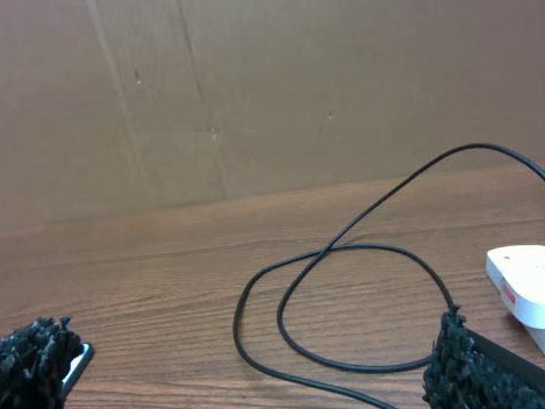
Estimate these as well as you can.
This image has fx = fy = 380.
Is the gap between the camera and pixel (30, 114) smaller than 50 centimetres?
nope
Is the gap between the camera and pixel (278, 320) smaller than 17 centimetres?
nope
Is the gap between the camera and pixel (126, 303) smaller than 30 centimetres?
nope
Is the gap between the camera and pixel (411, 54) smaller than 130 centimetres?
yep
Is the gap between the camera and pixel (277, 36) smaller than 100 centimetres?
yep
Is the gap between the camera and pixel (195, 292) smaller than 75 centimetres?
yep
